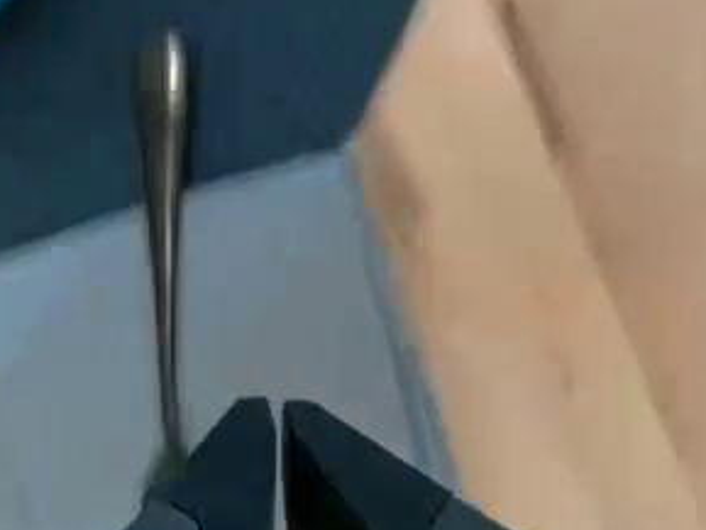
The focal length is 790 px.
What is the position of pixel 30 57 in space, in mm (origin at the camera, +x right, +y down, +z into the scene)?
(-89, -57, 208)

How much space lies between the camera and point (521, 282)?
21.2 cm

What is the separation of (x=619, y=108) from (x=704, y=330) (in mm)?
58

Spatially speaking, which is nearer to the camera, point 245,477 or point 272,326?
point 245,477

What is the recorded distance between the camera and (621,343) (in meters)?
0.212

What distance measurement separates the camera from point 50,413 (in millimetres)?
215

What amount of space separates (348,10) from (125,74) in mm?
60

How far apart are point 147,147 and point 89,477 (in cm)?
9.5

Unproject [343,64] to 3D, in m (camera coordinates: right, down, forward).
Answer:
(-0.003, -0.051, 0.206)

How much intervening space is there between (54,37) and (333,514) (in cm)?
17.5

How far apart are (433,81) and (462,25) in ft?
0.049

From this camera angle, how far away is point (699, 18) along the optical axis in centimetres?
20.6

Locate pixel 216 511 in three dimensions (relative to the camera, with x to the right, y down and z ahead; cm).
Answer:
(-1.2, 2.2, 6.9)

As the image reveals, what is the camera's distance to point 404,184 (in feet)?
0.691

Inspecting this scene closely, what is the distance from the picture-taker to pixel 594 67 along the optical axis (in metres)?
0.207

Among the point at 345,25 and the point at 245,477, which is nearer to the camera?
the point at 245,477

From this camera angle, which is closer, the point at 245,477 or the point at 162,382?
the point at 245,477

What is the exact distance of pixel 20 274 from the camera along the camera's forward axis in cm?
21.2

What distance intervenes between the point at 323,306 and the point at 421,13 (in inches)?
3.07

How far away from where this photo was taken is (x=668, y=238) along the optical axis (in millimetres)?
209

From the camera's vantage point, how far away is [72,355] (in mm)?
213
